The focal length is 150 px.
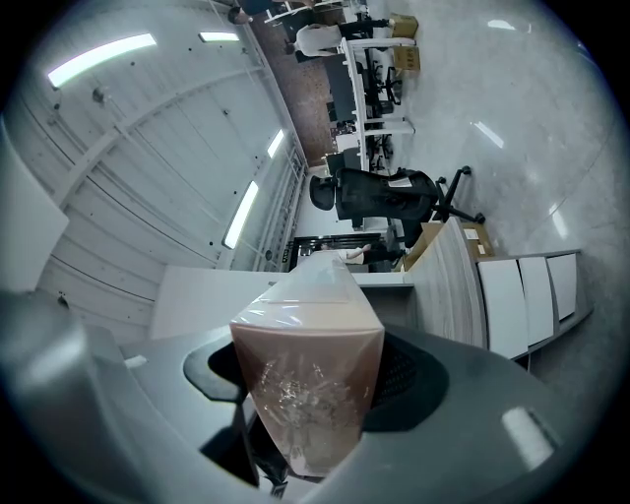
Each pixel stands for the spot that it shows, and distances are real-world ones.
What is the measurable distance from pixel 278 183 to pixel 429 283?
4.114 meters

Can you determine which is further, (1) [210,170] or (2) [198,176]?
(1) [210,170]

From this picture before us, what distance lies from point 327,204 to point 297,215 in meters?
3.676

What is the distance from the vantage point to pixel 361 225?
11.516 feet

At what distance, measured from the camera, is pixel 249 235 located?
2.753 m

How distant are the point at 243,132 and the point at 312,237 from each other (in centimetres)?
297.8

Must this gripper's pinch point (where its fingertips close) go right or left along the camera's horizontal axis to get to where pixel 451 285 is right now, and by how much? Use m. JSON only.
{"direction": "right", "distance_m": 0.295}

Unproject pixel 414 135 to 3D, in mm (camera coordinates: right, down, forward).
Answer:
(1347, -1528, 1475)

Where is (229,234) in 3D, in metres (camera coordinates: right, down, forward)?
(-1.075, -0.195, 1.771)

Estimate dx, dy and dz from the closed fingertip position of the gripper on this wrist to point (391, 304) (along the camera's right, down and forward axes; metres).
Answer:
(0.343, 0.184, 0.479)

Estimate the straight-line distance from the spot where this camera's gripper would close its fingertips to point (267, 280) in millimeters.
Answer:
761

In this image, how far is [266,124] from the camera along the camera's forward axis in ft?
10.249

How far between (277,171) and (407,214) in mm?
3771

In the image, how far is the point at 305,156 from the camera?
15.428ft

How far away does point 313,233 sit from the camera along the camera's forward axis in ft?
13.484

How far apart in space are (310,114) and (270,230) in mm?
3590

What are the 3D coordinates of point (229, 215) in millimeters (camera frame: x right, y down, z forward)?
(-1407, -586, 2292)

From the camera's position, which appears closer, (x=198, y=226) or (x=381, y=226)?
(x=198, y=226)

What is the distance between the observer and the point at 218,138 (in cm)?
187.8

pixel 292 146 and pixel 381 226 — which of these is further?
pixel 292 146

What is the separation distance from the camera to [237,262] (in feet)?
7.863

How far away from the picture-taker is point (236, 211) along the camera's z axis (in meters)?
1.911

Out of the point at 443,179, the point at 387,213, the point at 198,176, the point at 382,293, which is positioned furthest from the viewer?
the point at 198,176

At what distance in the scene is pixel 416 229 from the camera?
950 mm

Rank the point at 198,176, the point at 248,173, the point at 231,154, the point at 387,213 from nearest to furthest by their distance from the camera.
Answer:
1. the point at 387,213
2. the point at 198,176
3. the point at 231,154
4. the point at 248,173

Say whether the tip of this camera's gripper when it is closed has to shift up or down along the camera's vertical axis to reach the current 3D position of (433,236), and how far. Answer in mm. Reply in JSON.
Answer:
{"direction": "up", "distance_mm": 132}

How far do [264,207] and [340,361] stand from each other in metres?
3.504
